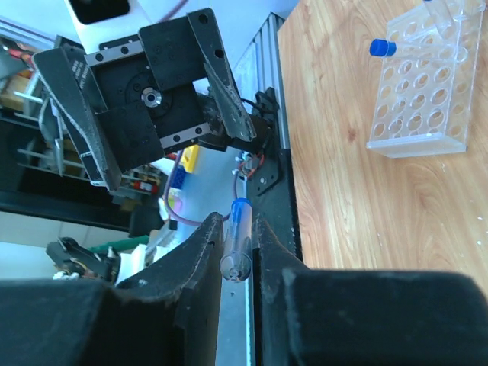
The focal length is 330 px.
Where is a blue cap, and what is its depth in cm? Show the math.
Location: (383, 47)
Edge pixels: (370, 48), (396, 48)
Span in the image = 396 − 370 = 26 px
True span ≈ 1.9 cm
Depth = focal length × true span ÷ span in the image = 330 × 1.9 ÷ 26 = 24.1 cm
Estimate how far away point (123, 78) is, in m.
0.264
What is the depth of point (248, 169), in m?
0.592
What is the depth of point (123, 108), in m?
0.255
